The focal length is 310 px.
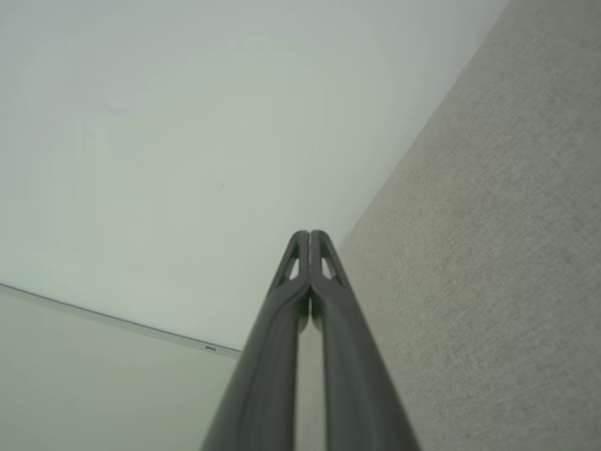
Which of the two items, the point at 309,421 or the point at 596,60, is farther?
the point at 309,421

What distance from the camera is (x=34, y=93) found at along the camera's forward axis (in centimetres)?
56.7

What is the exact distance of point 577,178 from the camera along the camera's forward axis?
163 millimetres

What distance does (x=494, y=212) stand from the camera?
212 mm

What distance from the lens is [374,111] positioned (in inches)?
22.26

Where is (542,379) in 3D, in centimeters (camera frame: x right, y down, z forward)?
(12.3, 7.8, 15.0)

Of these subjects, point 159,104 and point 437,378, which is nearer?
point 437,378

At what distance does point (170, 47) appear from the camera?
1.773ft

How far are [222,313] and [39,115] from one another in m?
0.666

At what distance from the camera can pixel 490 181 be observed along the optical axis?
22.6cm

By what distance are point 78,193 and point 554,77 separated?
0.863 meters

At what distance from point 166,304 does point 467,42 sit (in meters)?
0.980

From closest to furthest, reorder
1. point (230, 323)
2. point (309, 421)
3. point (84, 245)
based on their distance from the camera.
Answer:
point (309, 421) < point (84, 245) < point (230, 323)

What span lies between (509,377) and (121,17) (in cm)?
70.2

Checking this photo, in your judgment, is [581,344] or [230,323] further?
[230,323]

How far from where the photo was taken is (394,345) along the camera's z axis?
0.888 ft

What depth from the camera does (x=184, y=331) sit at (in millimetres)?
1015

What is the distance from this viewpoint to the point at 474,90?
0.296m

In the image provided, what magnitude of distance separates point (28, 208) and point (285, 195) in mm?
613

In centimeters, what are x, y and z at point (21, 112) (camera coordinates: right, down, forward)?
(-54.2, -22.0, 58.8)

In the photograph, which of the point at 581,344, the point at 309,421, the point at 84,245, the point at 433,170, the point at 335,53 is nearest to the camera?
the point at 581,344

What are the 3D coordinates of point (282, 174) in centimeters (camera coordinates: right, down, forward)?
(-3.8, -11.0, 66.4)

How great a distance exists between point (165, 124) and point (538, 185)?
634mm
